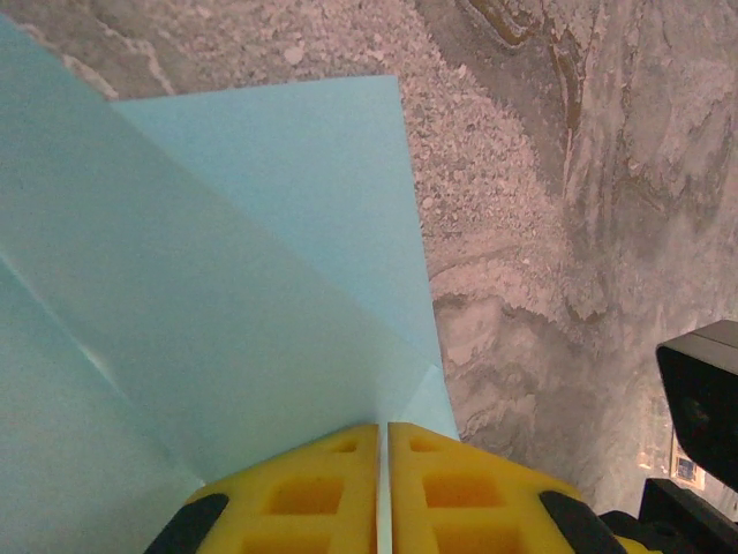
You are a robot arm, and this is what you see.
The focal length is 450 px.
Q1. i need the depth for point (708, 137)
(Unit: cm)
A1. 27.1 cm, roughly.

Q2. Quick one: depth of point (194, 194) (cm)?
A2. Looks like 6.5 cm.

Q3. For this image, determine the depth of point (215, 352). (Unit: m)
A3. I'd say 0.070 m.

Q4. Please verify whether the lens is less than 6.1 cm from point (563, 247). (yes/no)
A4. No

